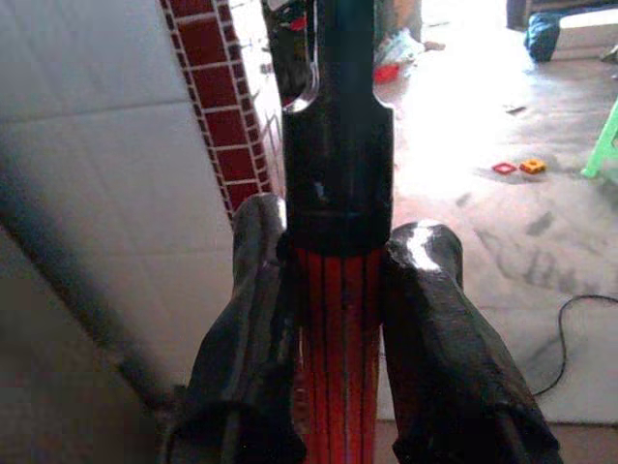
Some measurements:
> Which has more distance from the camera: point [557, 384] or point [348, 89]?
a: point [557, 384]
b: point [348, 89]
a
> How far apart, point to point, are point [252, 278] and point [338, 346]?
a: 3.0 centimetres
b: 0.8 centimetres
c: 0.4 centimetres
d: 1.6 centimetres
a
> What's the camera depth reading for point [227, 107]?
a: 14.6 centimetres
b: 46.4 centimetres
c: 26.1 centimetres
b
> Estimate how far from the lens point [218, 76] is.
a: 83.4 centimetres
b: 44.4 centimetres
b
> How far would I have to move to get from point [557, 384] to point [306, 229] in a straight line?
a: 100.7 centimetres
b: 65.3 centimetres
a
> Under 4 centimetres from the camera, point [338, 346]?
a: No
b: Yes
a
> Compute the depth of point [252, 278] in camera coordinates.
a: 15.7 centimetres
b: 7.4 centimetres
b
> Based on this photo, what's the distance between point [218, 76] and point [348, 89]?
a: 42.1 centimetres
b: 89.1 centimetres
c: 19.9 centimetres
a
